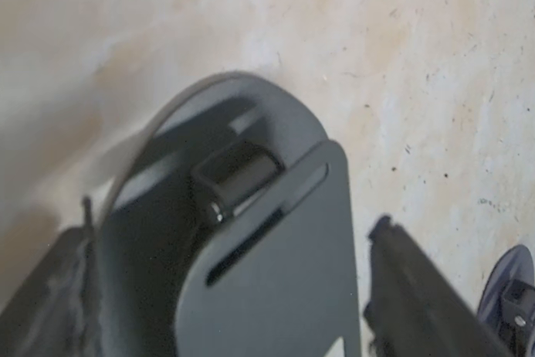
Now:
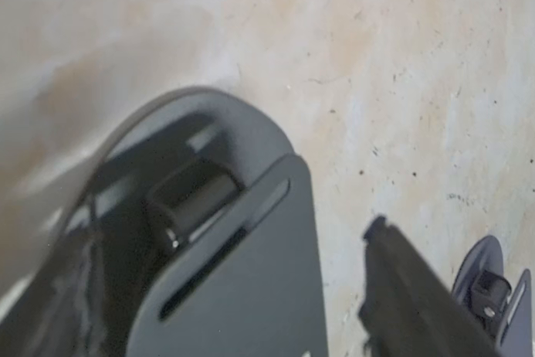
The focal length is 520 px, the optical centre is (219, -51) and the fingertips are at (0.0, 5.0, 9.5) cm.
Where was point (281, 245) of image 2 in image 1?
[318, 228]
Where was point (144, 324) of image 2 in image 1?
[193, 287]
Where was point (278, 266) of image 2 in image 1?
[314, 249]
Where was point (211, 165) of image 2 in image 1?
[252, 146]
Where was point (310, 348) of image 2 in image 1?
[344, 334]
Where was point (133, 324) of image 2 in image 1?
[183, 286]
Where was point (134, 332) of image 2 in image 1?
[184, 294]
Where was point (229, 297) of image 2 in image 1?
[269, 273]
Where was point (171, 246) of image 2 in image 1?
[216, 219]
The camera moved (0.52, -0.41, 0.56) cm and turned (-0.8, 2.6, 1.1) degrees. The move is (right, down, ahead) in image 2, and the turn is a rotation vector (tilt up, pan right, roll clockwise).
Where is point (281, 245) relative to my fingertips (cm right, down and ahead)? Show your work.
Match in image 1: (318, 228)
Lens distortion: small
Corrected for the turn = (318, 228) rotated by (0.8, -2.6, -1.1) degrees = (298, 215)
Disparity in y = 215 − 245 = -30 px
Pixels from centre = 215 − (-51) = 266 px
Depth = (focal length × move down − pixels from centre × move ahead) / disparity = (520 × (-0.41) − 266 × 0.56) / (-30) = (-213.2 − 148.96) / (-30) = -362.16 / (-30) = 12.1 cm
Right of the camera ≈ 1.4 cm
Down from the camera ≈ 6.4 cm
Offset = (right, down, depth) − fingertips = (1.4, 6.4, 12.1) − (0.0, 5.0, 9.5) = (1.4, 1.4, 2.6) cm
Would the fingertips close on that exact spot? no
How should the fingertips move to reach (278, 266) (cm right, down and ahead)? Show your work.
Match in image 1: (314, 249)
Lens distortion: small
Corrected for the turn = (314, 249) rotated by (0.8, -2.6, -1.1) degrees = (295, 236)
Disparity in y = 236 − 266 = -30 px
Pixels from centre = 236 − (-51) = 287 px
Depth = (focal length × move down − pixels from centre × move ahead) / disparity = (520 × (-0.41) − 287 × 0.56) / (-30) = (-213.2 − 160.72) / (-30) = -373.92 / (-30) = 12.5 cm
Right of the camera ≈ 1.4 cm
Down from the camera ≈ 7.1 cm
Offset = (right, down, depth) − fingertips = (1.4, 7.1, 12.5) − (0.0, 5.0, 9.5) = (1.4, 2.1, 3.0) cm
Would the fingertips close on that exact spot? no
